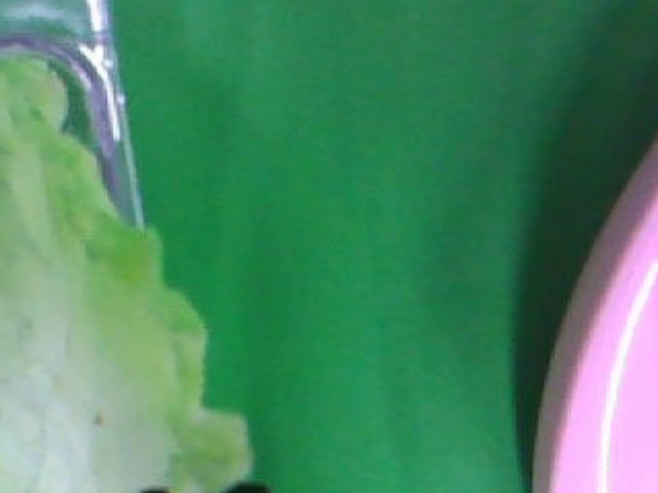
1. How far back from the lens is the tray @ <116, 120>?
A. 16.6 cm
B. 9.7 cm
A
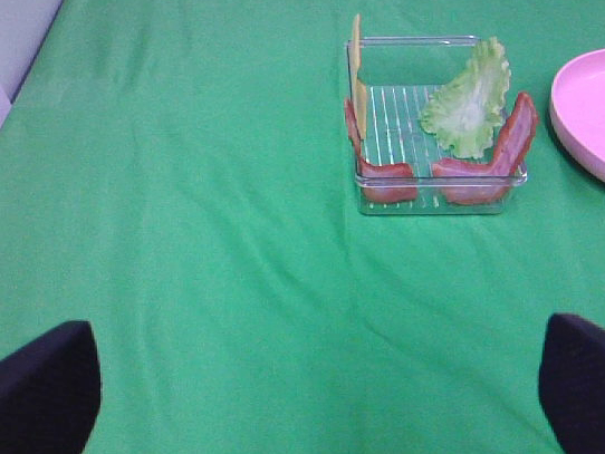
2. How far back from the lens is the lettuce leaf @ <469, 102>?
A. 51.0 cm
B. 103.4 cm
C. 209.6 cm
A
